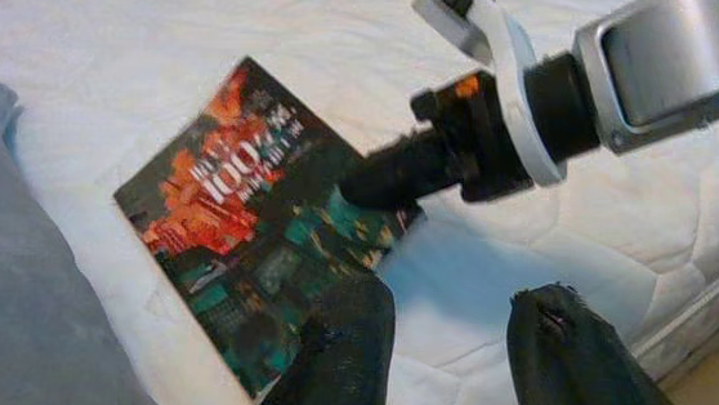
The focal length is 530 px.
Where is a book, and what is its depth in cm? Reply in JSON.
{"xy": [240, 210], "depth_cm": 35.1}
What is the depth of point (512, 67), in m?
0.227
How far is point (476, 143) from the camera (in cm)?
24.9
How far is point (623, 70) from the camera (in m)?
0.212
